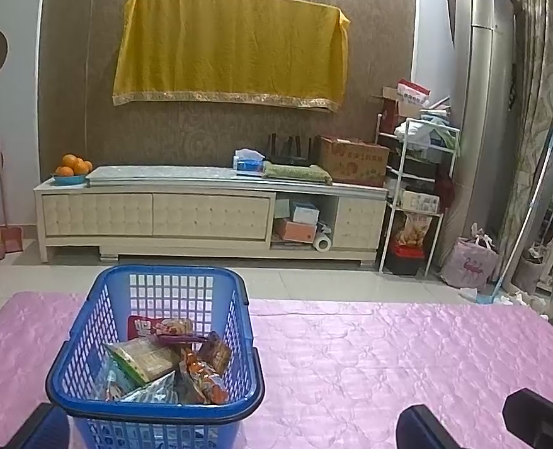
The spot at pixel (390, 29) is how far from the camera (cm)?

It's 188.9 cm away.

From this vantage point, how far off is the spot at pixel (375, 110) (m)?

The camera is 2.019 m from the spot at pixel (375, 110).

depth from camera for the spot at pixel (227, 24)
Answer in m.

Roughly 1.688 m.

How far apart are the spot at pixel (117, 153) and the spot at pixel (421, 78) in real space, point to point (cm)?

Estimated: 169.6 cm.

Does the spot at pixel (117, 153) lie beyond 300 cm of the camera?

no

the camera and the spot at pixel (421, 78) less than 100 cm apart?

no

